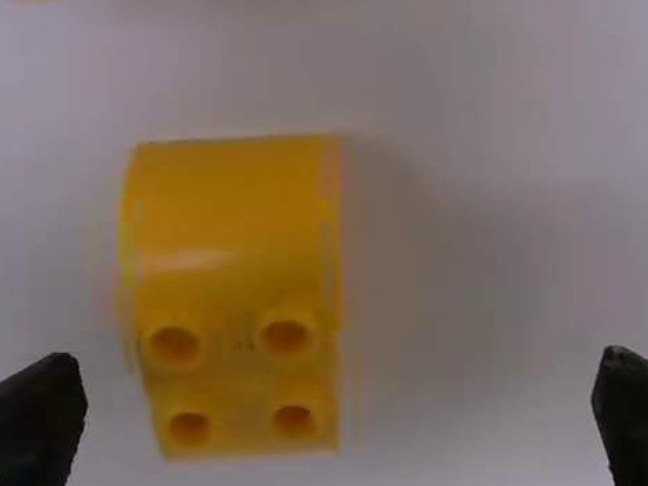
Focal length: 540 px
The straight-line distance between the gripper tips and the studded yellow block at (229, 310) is 3 centimetres.
